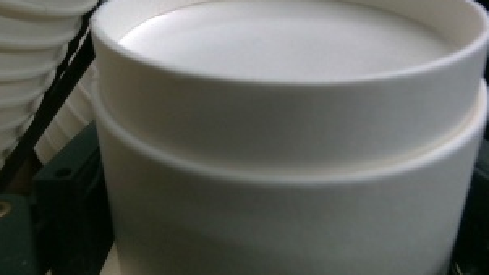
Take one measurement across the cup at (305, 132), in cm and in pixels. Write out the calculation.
Real size: about 6.1 cm
Edges: (99, 132), (481, 132)
Size in the image = 481 - 99 = 382 px
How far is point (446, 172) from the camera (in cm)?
5.1
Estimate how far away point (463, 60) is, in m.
0.046
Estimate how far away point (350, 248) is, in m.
0.050
